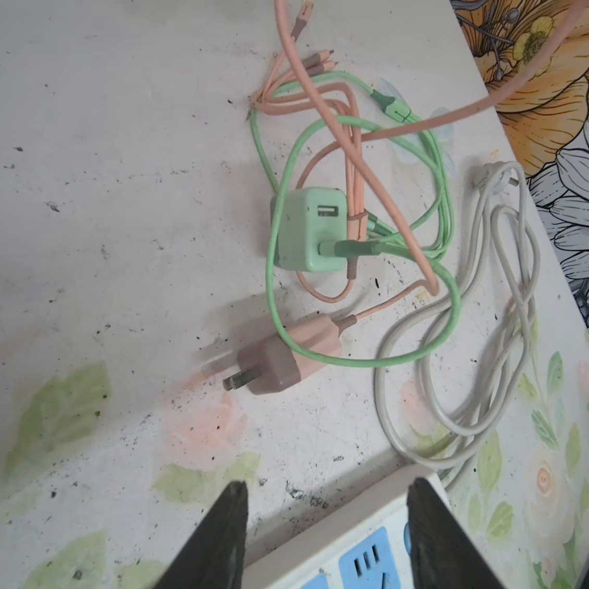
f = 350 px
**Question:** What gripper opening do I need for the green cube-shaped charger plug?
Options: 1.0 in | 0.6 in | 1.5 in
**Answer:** 1.5 in

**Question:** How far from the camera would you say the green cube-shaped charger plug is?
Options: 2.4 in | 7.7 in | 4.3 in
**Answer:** 7.7 in

